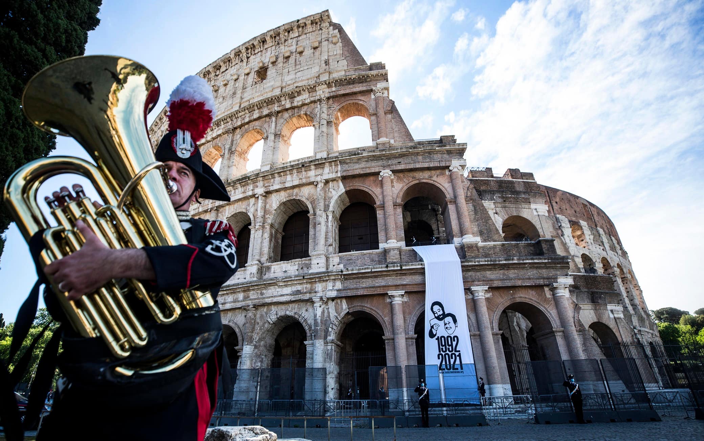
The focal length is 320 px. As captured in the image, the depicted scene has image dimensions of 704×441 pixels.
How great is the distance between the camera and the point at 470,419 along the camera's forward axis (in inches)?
317

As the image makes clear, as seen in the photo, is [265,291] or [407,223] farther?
[407,223]

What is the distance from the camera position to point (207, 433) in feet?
12.4

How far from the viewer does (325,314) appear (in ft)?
35.7

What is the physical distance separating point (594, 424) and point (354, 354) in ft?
23.0

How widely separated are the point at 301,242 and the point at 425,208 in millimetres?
5704

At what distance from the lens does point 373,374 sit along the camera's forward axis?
975 centimetres

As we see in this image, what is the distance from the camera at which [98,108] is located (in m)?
1.59

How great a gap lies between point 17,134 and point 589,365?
570 inches

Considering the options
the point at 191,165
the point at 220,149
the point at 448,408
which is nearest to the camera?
the point at 191,165

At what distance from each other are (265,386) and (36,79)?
423 inches

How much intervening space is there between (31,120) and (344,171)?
1174cm

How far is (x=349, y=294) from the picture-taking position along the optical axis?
1087cm

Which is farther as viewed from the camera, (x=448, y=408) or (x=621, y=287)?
(x=621, y=287)

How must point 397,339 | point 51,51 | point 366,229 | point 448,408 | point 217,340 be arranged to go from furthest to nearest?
point 366,229 → point 397,339 → point 448,408 → point 51,51 → point 217,340

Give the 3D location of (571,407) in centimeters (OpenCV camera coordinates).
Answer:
(591, 504, 870)

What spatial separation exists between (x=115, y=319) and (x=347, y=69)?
54.2ft

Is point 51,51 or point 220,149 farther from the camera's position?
point 220,149

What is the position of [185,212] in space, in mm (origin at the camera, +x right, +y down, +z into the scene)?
(-963, -46, 1873)

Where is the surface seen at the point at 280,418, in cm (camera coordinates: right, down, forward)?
(-140, 385, 631)

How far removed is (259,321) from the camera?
1146cm

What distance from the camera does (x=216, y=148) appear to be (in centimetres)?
1733

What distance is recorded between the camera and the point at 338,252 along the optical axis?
40.5ft
